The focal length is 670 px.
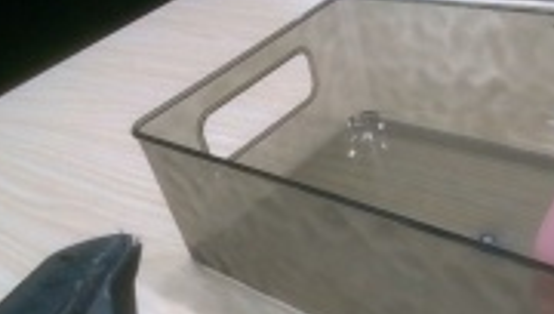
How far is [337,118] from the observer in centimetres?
39.9

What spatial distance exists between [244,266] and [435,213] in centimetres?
9.6

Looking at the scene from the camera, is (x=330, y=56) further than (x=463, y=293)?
Yes

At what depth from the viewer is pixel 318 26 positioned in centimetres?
37.2

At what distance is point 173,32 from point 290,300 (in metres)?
0.393

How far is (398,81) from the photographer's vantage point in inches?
15.11

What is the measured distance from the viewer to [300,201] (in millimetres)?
233

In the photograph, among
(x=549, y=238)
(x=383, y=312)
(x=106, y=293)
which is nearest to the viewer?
(x=106, y=293)

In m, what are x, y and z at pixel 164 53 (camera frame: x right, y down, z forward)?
(-0.095, -0.086, 0.587)

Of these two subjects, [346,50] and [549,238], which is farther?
[346,50]

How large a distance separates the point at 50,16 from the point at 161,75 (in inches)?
22.95

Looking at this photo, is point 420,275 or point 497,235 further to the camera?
point 497,235

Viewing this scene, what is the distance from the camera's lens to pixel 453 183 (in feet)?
1.107

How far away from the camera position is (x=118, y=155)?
17.80 inches

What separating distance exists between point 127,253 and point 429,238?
12.0 cm

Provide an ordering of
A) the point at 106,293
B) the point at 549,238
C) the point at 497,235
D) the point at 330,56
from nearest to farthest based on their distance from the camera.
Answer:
the point at 106,293
the point at 549,238
the point at 497,235
the point at 330,56

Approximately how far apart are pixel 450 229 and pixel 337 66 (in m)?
0.124

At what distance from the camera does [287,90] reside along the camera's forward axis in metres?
0.472

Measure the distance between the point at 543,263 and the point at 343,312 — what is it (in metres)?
0.105

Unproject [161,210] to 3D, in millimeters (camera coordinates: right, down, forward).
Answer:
(-65, 31, 384)

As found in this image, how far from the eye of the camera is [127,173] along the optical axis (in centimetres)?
42.8

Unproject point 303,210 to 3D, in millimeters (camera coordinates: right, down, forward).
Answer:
(9, 19, 235)

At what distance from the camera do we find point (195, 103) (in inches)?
12.69
